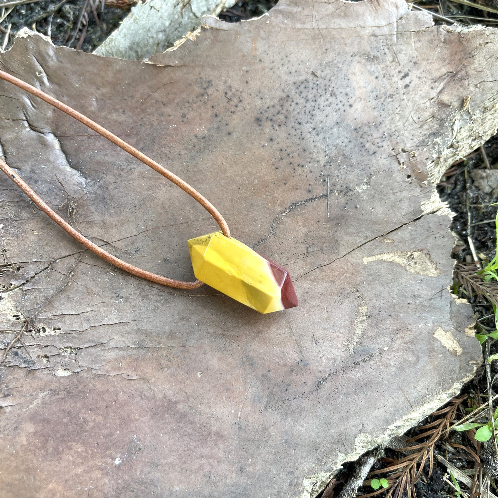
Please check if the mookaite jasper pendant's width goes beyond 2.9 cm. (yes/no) No.
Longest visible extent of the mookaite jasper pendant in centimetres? About 3.7 cm.
